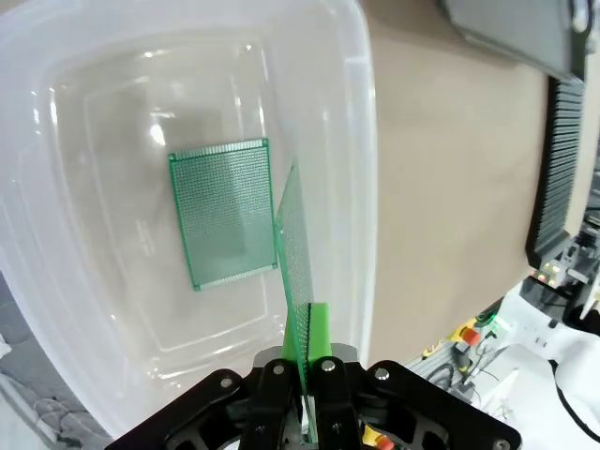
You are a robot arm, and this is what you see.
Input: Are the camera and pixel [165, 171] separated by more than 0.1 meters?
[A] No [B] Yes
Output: [B]
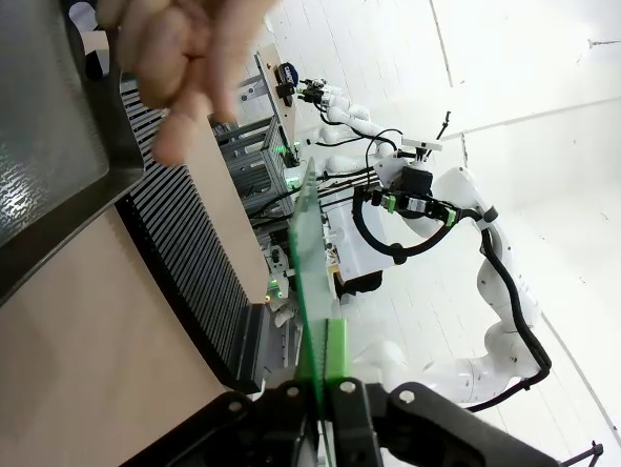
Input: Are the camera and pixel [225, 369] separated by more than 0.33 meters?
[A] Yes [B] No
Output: [A]
